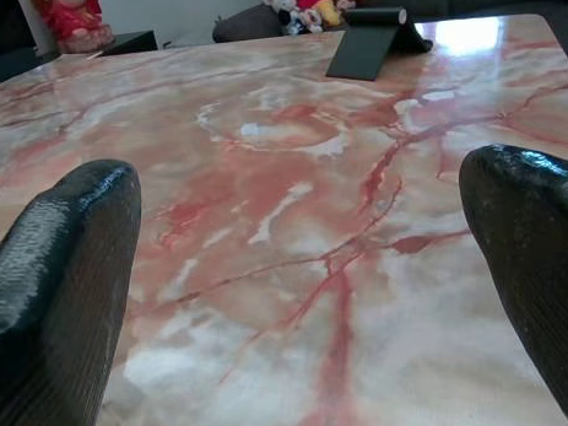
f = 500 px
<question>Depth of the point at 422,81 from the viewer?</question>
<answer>Depth: 50.3 cm.</answer>
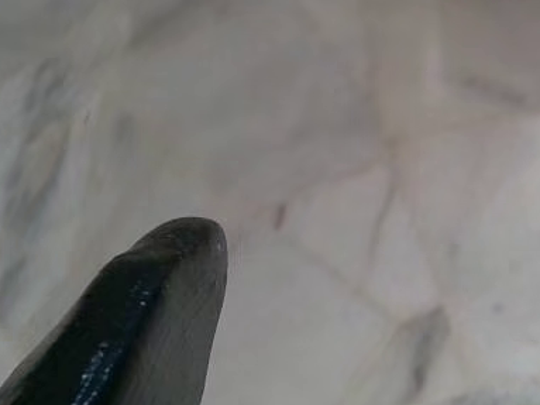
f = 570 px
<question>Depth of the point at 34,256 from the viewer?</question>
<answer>Depth: 81.9 cm.</answer>
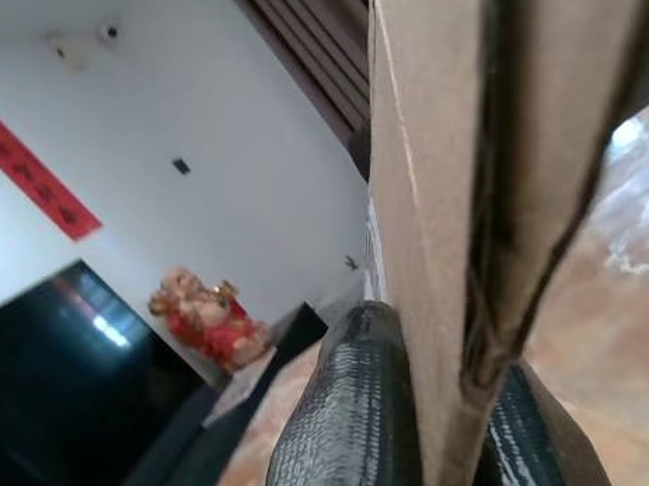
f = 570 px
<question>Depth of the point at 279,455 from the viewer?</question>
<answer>Depth: 6.3 cm.</answer>
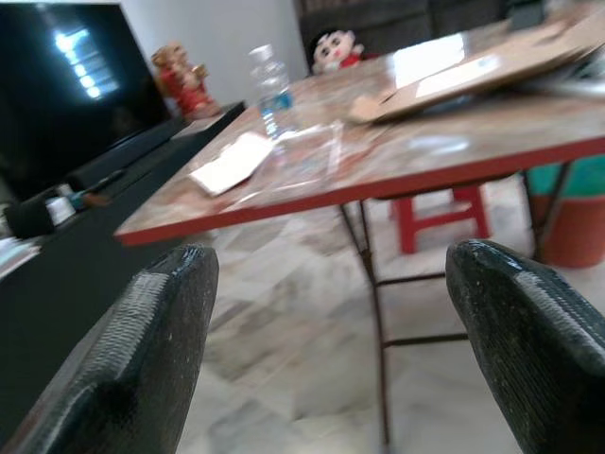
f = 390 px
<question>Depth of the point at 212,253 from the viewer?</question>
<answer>Depth: 10.1 cm.</answer>
